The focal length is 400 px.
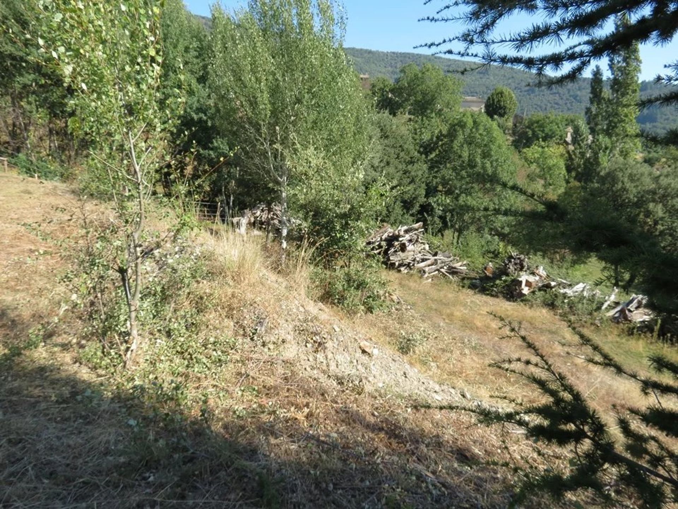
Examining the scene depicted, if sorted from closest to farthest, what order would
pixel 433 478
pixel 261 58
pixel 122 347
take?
pixel 433 478 < pixel 122 347 < pixel 261 58

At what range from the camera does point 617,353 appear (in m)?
9.35

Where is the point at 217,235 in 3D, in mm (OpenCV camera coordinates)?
(-2368, -375, 7723)

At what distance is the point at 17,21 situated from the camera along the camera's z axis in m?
11.9

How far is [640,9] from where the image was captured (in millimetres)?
1654

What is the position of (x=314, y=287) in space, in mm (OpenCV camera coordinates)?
(-496, 651, 7906)

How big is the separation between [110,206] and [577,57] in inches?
166

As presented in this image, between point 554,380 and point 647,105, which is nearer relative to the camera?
point 647,105

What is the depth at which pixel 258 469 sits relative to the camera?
2.91 m

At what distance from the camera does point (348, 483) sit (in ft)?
9.95

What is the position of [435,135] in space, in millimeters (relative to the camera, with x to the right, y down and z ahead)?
(5651, -6999, 23297)

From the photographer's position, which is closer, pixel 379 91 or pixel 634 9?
pixel 634 9

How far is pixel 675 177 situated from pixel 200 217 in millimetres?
14534

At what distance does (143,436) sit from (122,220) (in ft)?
6.69

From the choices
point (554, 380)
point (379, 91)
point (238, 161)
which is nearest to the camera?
point (554, 380)

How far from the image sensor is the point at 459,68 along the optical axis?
2.44m

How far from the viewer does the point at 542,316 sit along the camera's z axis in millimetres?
11422

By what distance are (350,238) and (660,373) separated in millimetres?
6667

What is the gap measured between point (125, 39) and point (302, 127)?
6902 mm

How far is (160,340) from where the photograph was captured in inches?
173

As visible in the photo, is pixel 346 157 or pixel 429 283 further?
pixel 429 283

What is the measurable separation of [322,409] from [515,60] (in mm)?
3399

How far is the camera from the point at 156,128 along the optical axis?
3.63 meters
